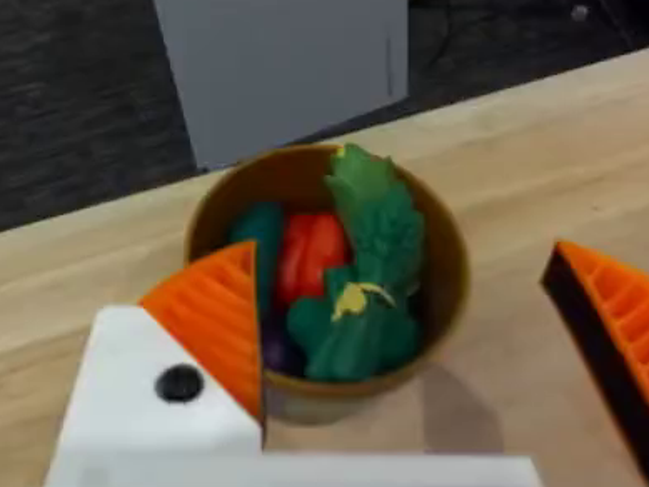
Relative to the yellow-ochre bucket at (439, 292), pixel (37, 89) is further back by 1251 mm.
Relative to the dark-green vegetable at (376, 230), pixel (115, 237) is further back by 68 mm.
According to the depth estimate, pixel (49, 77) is 1597 mm from the camera.
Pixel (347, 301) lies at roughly 289 mm from the camera.
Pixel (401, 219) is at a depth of 316 mm.
